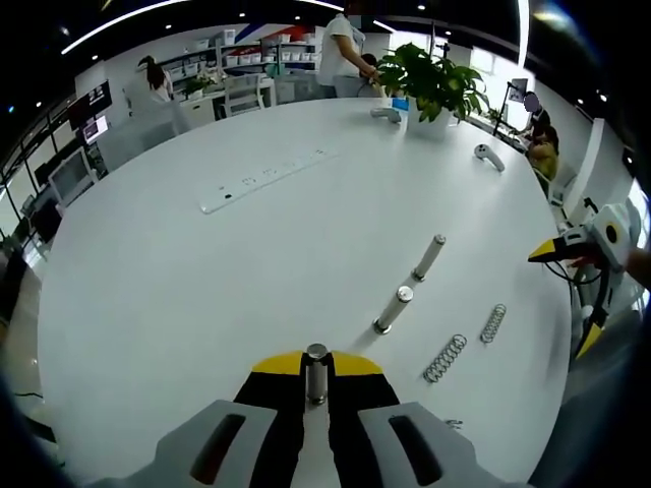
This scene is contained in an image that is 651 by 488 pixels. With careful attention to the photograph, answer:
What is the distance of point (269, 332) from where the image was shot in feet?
0.57

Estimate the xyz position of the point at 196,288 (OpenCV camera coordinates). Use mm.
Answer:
(-131, 37, 197)

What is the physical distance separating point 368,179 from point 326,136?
0.24 meters

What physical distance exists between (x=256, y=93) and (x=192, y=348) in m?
3.01

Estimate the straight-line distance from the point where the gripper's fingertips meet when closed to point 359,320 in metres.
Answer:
0.07

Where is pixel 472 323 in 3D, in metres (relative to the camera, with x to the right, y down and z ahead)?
(0.159, 0.074, 0.177)

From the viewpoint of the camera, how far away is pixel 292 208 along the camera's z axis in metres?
0.28

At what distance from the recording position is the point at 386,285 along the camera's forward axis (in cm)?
20.9

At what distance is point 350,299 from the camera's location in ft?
0.65

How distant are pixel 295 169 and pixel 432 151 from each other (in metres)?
0.40

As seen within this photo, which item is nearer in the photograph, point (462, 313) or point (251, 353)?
point (251, 353)

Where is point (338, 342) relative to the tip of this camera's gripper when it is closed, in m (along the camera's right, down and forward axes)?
(0.011, 0.016, 0.054)

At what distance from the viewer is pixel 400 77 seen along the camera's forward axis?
1.534ft

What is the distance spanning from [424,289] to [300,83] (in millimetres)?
2717

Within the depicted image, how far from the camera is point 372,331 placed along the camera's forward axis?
0.579 ft

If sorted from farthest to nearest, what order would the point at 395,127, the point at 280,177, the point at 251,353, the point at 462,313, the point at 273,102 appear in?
the point at 273,102 > the point at 395,127 > the point at 280,177 > the point at 462,313 > the point at 251,353

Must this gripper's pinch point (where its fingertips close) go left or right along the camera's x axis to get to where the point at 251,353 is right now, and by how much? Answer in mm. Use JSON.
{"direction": "left", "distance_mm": 62}

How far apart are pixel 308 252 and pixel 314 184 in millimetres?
145

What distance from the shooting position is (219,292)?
19.6 centimetres

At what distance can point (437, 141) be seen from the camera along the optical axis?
57.8cm

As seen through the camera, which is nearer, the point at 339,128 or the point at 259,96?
the point at 339,128

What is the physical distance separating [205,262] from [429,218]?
12.00 inches

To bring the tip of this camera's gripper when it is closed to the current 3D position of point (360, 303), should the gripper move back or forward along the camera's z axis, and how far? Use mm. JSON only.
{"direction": "forward", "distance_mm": 80}

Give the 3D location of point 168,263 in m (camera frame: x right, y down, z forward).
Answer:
(-0.187, 0.013, 0.215)

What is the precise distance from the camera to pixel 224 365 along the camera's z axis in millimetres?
149

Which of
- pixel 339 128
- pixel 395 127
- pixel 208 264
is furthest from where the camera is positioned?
pixel 395 127

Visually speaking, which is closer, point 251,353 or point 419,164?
point 251,353
